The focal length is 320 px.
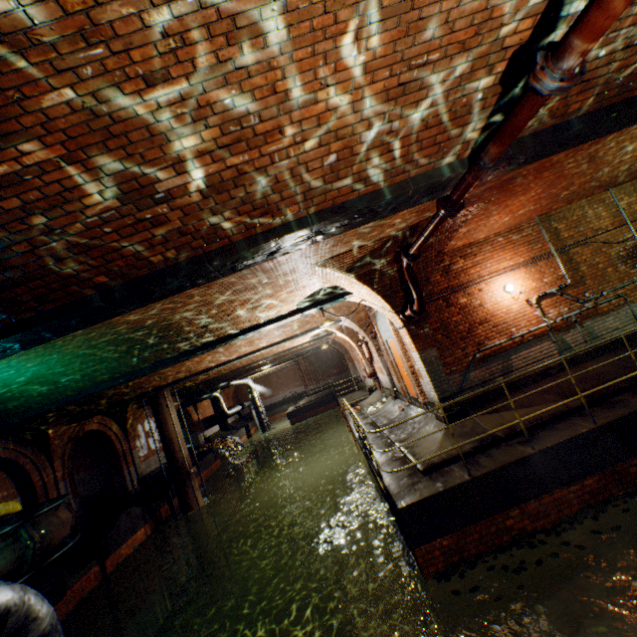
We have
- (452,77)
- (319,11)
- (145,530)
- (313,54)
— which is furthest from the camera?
(145,530)

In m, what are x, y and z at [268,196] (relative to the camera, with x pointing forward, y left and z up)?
(3.21, 0.51, 1.23)

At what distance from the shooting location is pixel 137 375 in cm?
840

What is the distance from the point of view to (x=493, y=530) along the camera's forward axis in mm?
5578

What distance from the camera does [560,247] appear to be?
8664mm

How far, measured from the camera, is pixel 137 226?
9.73ft

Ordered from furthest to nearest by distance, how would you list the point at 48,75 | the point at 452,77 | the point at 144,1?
1. the point at 452,77
2. the point at 48,75
3. the point at 144,1

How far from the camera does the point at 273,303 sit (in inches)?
305

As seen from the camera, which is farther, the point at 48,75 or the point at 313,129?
the point at 313,129

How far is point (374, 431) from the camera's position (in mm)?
5938

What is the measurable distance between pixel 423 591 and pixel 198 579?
504 inches

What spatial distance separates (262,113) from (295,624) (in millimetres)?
15273

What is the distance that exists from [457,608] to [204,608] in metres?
13.0

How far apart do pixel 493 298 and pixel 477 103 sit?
640 centimetres

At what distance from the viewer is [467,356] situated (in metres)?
8.25

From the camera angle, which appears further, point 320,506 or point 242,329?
point 320,506

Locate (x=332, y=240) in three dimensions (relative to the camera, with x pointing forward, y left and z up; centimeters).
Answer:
(544, -25, 133)

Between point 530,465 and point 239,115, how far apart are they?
685cm

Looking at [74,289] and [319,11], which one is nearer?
[319,11]

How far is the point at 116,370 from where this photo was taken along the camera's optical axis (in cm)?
800

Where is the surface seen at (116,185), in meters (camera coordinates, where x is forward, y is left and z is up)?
(2.54, 1.60, 1.06)

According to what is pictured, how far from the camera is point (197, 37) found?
1831 mm

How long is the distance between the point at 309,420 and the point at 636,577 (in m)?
25.9
